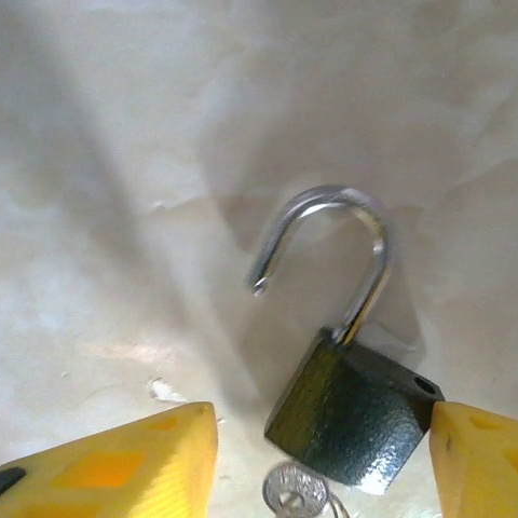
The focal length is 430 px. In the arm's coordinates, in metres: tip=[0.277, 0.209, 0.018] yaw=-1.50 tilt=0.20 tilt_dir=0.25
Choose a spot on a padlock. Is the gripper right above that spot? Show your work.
Padlock: at (348, 414)
Where the gripper would land: (323, 424)
Offset right in the image ≈ 0.005 m
Offset up in the image ≈ 0.005 m
Image right, in the arm's axes = (cos(yaw), sin(yaw)) = (cos(-1.50), sin(-1.50)) = (0.071, -0.997)
Image up, in the arm's axes = (-sin(yaw), cos(yaw)) = (0.997, 0.071)
Move = offset right × image right + offset up × image up = 0.005 × (0.071, -0.997) + 0.005 × (0.997, 0.071) = (0.005, -0.005) m
Target = tip + move = (0.277, 0.209) + (0.005, -0.005) = (0.282, 0.204) m
Length of the move = √(0.005² + (-0.005)²) = 0.007 m
Lined up (within 0.02 m)? 0.007 < 0.02, so yes
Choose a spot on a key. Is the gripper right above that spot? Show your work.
Key: at (296, 491)
Where the gripper would land: (323, 424)
Offset right in the image ≈ -0.008 m
Offset up in the image ≈ -0.028 m
Image right, in the arm's axes = (cos(yaw), sin(yaw)) = (cos(-1.50), sin(-1.50)) = (0.071, -0.997)
Image up, in the arm's axes = (-sin(yaw), cos(yaw)) = (0.997, 0.071)
Move = offset right × image right + offset up × image up = -0.008 × (0.071, -0.997) + (-0.028) × (0.997, 0.071) = (-0.028, 0.006) m
Target = tip + move = (0.277, 0.209) + (-0.028, 0.006) = (0.249, 0.215) m
Length of the move = √((-0.028)² + 0.006²) = 0.029 m
Lined up (within 0.02 m)? 0.029 ≥ 0.02, so no
